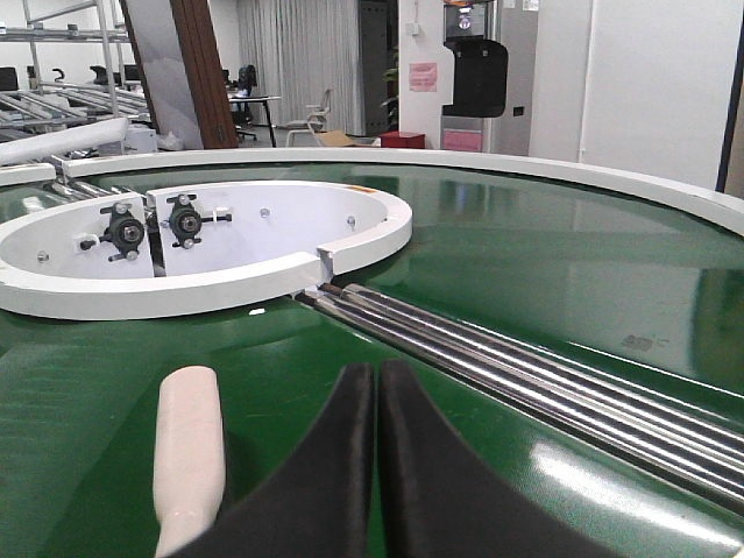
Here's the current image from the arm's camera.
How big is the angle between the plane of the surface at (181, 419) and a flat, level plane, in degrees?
6

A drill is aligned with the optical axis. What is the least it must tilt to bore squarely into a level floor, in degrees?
69

